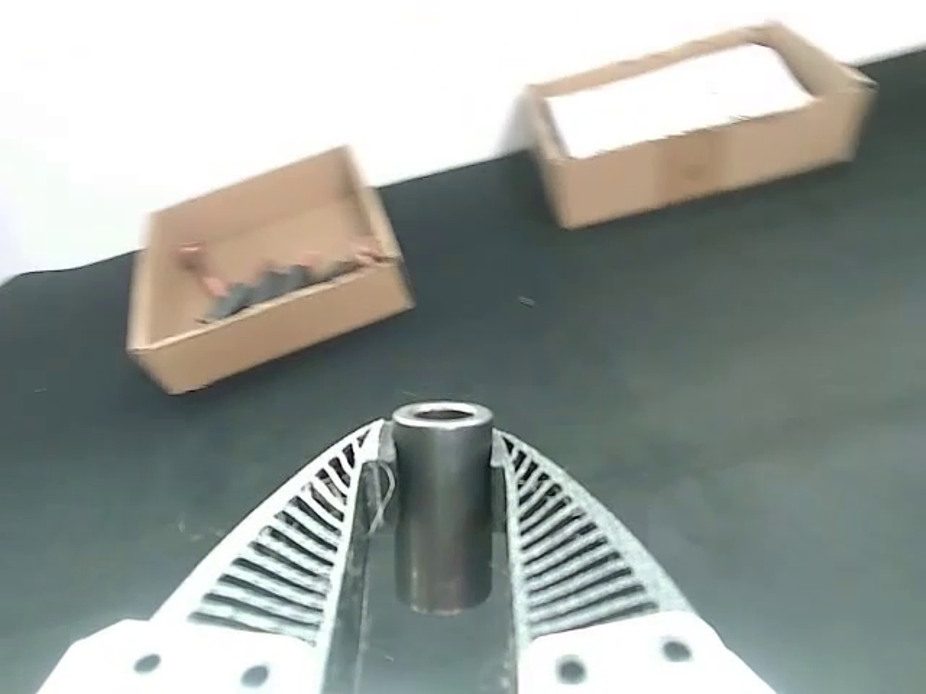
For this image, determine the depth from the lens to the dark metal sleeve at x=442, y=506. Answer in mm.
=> roughly 124mm
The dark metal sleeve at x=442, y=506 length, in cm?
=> roughly 4.0cm
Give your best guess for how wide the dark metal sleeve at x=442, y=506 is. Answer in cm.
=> roughly 1.8cm
